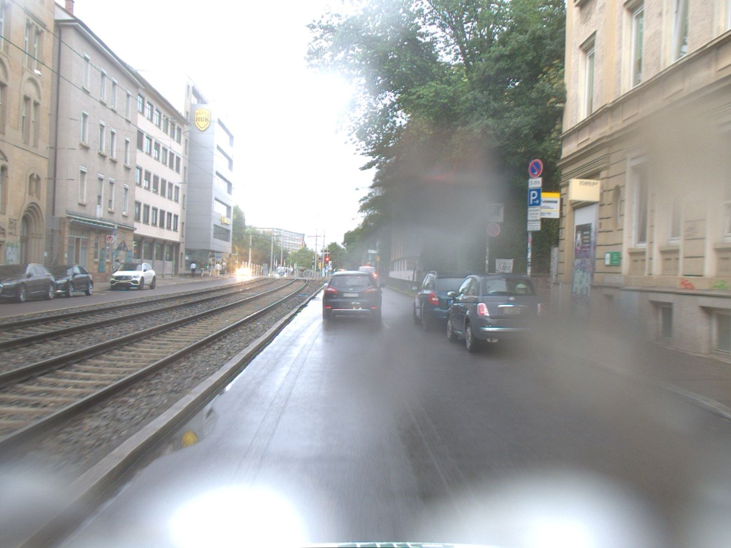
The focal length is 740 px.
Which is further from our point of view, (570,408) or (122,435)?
(570,408)

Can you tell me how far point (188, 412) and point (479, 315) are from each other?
780cm

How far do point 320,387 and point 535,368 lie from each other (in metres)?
3.92

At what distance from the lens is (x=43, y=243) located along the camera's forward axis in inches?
1568

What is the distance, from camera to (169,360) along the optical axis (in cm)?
1116

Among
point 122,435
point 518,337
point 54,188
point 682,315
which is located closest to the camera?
point 122,435

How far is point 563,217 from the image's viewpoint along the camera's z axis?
21641mm

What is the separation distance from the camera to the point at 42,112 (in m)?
38.9

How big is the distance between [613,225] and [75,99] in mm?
35726

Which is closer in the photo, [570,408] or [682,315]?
[570,408]

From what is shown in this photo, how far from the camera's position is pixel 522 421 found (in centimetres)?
779

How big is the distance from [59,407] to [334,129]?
941 inches

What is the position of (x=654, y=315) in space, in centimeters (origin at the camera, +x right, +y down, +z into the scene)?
(594, 82, 1525)

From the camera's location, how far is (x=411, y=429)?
7.17 meters

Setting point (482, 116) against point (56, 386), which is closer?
point (56, 386)

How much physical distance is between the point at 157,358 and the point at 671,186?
10.6 m

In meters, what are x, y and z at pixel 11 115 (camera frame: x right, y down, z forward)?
(-17.09, -7.28, 35.36)

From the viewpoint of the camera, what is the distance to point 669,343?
47.3 ft

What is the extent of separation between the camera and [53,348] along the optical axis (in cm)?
1288

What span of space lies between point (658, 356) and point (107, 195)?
44933mm

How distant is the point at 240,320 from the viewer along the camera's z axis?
21.5 meters

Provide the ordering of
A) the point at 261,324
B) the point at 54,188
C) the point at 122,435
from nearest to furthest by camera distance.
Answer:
the point at 122,435 → the point at 261,324 → the point at 54,188

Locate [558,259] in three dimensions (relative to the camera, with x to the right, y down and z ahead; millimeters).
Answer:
(5759, -423, 22078)
